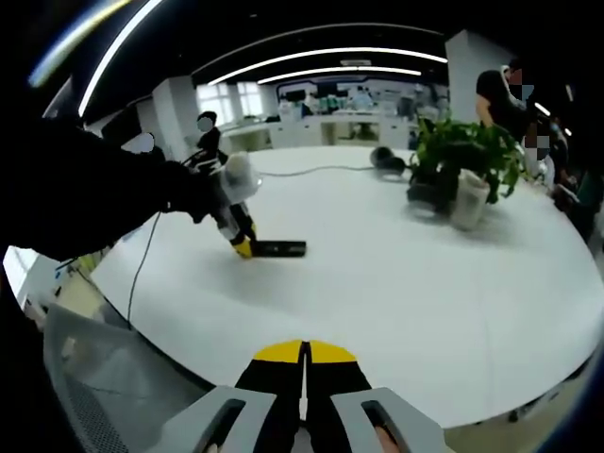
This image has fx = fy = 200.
Q: Is pixel [376, 238] more distant from the camera than 8 in?
A: Yes
Q: Which is closer to the camera if you compare pixel [201, 244] and pixel [194, 94]?
A: Pixel [201, 244]
Q: Say which is nearer to the lens: pixel [155, 326] or pixel [175, 116].
A: Pixel [155, 326]
